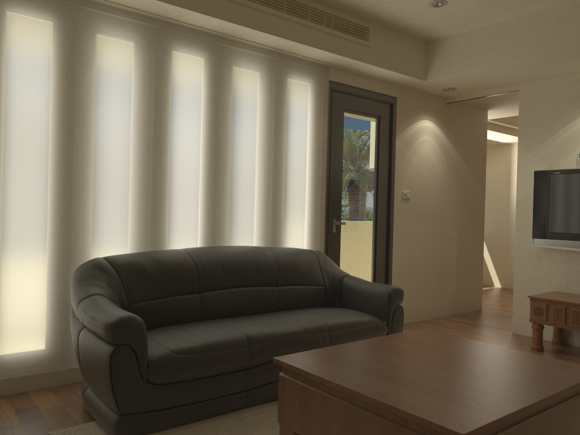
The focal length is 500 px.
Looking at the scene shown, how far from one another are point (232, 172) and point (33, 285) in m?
1.68

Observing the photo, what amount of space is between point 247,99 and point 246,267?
1428 millimetres

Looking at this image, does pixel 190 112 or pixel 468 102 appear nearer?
pixel 190 112

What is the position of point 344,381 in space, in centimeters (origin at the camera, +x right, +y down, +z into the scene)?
(23, 70, 213)

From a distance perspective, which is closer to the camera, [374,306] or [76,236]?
[76,236]

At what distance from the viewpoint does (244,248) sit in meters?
3.88

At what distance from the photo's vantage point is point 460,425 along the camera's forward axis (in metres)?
1.71

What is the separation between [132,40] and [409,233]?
3.48 metres

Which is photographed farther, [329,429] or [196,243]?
[196,243]

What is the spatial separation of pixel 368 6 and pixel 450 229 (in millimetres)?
2900

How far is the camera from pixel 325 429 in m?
2.19

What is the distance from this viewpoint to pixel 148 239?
3.69 meters

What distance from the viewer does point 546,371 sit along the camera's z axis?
235cm

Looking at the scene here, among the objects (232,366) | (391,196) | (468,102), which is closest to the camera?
(232,366)

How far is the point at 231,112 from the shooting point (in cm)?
410

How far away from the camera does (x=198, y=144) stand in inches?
154

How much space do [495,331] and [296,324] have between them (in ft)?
9.68

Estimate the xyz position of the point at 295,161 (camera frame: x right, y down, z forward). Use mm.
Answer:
(49, -508, 4530)

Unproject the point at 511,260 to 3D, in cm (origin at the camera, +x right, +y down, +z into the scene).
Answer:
(380, 74, 863)

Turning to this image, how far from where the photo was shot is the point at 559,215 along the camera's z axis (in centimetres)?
480

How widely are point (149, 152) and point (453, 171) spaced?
386cm

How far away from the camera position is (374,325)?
369 centimetres

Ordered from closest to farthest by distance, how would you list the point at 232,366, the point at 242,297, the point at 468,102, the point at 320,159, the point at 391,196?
1. the point at 232,366
2. the point at 242,297
3. the point at 320,159
4. the point at 391,196
5. the point at 468,102
